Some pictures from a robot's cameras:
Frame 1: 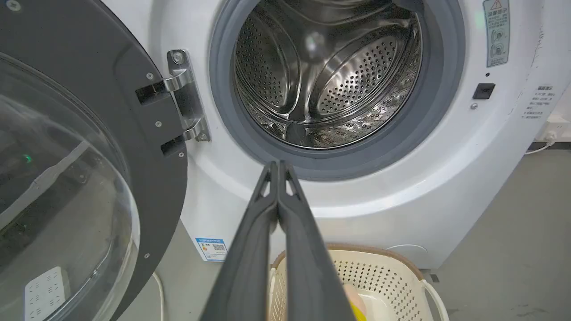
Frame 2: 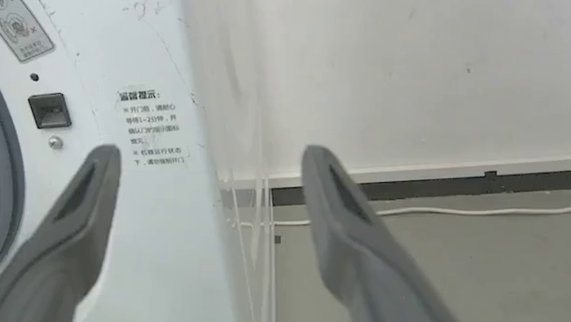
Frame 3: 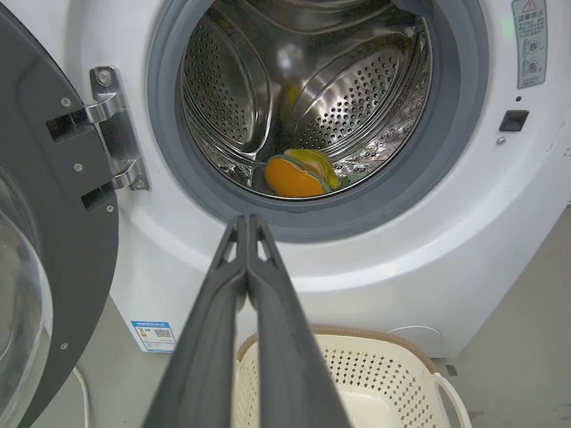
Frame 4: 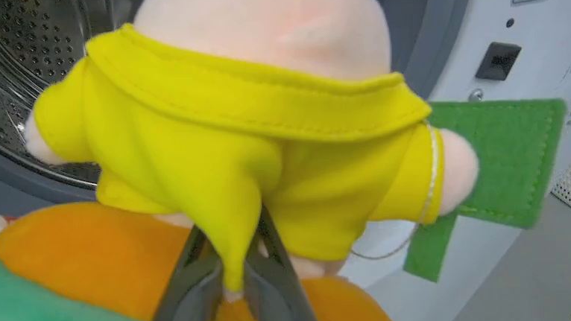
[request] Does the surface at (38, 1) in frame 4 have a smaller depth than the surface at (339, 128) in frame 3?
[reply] yes
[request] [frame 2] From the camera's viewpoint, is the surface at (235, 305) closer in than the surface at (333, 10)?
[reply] yes
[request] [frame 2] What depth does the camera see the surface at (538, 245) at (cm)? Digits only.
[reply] 80.5
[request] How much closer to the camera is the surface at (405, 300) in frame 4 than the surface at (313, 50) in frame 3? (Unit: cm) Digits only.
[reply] 28.3
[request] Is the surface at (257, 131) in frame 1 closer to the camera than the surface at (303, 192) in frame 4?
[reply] no
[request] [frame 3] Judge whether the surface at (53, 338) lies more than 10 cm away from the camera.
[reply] yes
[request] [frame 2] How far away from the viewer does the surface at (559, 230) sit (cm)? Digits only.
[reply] 82.5
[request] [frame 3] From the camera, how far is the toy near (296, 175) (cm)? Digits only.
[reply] 55.5
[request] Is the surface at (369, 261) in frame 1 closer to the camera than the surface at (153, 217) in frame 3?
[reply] no
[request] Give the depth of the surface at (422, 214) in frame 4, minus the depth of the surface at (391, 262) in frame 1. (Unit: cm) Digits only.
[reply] -33.9
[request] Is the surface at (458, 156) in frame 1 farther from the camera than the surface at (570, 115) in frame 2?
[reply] no
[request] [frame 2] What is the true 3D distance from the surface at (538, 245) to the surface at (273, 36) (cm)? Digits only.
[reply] 53.4
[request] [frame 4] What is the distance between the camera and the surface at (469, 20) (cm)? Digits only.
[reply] 22.3
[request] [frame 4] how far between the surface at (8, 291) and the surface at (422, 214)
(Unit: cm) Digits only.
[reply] 11.7
